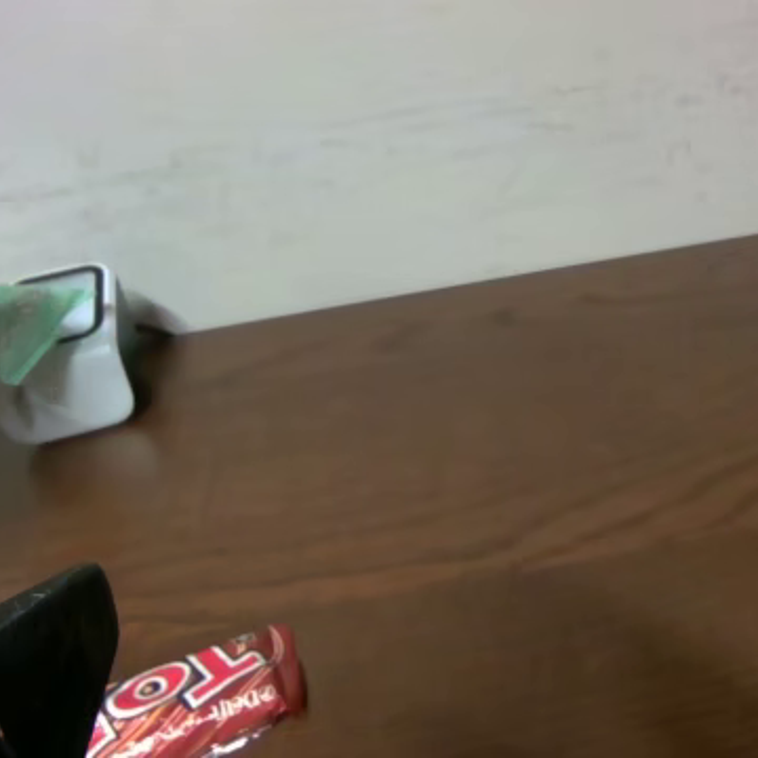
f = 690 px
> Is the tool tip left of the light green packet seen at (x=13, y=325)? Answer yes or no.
No
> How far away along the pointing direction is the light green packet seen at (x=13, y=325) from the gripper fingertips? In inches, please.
Around 12.8 inches forward.
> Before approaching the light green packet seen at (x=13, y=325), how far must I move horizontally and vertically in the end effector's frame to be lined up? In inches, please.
You'd move 10.8 inches left and 3.0 inches down.
